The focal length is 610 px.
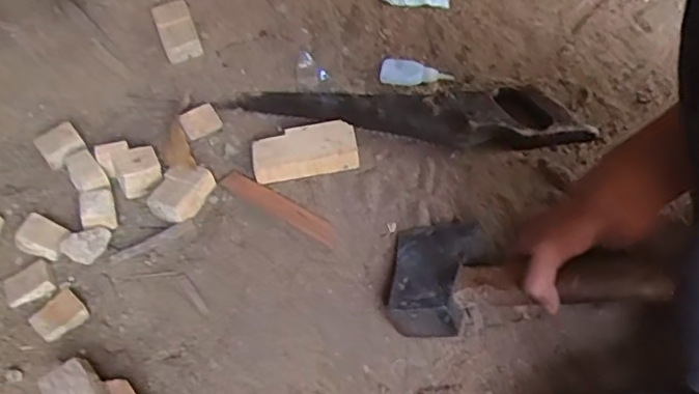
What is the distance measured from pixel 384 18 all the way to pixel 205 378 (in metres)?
0.49

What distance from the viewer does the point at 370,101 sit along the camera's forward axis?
686 mm

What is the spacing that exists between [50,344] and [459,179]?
0.40m

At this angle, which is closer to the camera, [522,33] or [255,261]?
[255,261]

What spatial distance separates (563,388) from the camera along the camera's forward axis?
0.47 meters

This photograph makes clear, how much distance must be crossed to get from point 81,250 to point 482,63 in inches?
19.06

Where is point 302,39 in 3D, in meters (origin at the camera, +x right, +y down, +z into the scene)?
(-0.057, -0.189, 0.735)

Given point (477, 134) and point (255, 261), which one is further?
point (477, 134)

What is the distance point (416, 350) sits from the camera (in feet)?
1.61

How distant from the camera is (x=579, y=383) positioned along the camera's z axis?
46.7 cm

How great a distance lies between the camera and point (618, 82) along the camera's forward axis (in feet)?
2.30

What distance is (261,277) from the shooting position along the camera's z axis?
0.55 metres

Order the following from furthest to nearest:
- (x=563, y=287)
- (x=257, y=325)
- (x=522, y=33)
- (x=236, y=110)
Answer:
(x=522, y=33) > (x=236, y=110) > (x=257, y=325) > (x=563, y=287)

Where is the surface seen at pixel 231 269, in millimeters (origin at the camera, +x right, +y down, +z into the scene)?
(-107, 66, 556)

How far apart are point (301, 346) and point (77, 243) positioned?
0.22 m

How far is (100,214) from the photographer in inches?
22.32

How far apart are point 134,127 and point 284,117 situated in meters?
0.17

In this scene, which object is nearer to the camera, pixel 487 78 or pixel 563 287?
pixel 563 287

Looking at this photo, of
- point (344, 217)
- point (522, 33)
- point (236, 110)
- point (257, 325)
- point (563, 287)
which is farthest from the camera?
point (522, 33)

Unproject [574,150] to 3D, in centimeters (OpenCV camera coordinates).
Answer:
(22.9, -4.7, 62.3)

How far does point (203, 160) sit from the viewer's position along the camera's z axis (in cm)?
62.8

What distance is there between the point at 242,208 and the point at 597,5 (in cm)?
53.1

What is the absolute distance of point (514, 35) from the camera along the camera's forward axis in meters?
0.76
